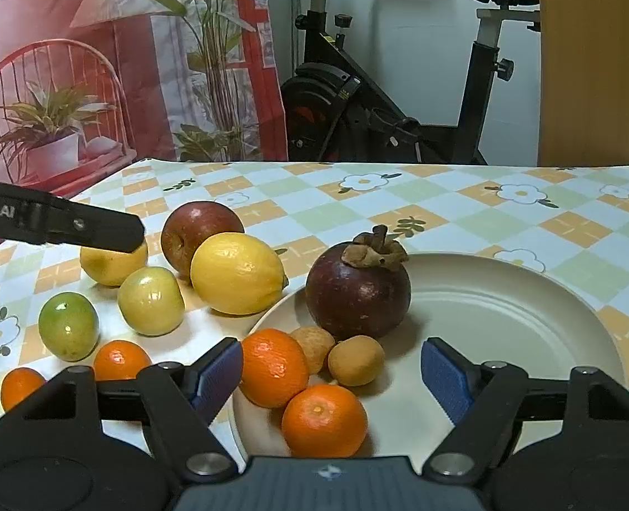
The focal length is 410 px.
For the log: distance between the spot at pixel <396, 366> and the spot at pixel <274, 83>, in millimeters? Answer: 1176 millimeters
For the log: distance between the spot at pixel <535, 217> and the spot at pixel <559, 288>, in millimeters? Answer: 161 millimeters
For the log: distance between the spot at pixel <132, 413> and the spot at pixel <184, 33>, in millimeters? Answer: 1131 millimeters
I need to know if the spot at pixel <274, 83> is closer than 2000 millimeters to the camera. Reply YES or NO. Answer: YES
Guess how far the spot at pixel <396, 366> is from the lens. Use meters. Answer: 0.218 meters
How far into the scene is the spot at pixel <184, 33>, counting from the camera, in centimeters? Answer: 96.9 centimeters
